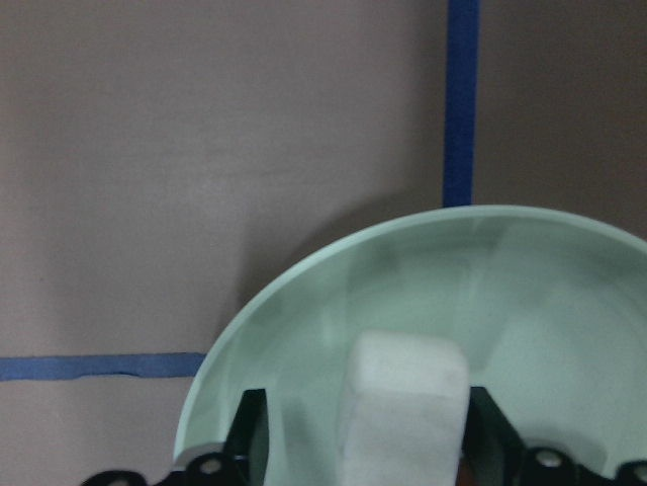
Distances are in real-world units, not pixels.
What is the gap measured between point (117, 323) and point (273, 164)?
0.09 metres

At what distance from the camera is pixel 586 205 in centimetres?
16.6

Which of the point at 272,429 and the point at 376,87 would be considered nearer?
the point at 376,87

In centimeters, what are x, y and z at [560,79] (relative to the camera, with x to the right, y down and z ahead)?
(7.8, -5.5, 15.6)

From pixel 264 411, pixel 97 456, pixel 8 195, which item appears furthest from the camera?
pixel 97 456

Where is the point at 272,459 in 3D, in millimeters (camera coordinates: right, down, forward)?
(-21, 85, 186)

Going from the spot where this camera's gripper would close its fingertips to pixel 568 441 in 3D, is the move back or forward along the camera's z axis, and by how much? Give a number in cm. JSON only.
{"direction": "forward", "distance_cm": 2.6}

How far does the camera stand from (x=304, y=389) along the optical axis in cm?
17.9

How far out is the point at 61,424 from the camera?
19.0 centimetres

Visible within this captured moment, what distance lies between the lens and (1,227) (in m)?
0.17

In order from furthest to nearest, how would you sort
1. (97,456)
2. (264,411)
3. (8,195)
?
(97,456) > (8,195) > (264,411)

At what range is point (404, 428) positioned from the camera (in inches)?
5.47

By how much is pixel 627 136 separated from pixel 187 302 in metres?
0.17

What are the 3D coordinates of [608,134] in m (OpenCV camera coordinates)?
(0.096, -0.038, 0.160)

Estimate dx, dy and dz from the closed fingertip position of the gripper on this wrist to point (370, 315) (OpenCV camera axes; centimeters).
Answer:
(0.4, -3.2, 1.0)

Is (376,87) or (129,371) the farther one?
(129,371)

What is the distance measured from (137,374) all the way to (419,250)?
0.389 feet

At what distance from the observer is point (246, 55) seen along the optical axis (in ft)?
0.51

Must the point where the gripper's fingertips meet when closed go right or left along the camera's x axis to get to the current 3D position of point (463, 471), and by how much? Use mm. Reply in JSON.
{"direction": "right", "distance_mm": 35}

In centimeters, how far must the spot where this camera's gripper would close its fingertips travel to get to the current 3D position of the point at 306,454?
4.2

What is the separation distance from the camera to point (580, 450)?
0.615 ft

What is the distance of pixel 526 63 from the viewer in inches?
6.08

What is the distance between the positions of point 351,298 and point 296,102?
70 mm

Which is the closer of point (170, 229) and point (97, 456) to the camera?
point (170, 229)

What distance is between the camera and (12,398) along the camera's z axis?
0.19 metres

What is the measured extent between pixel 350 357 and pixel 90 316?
3.96 inches
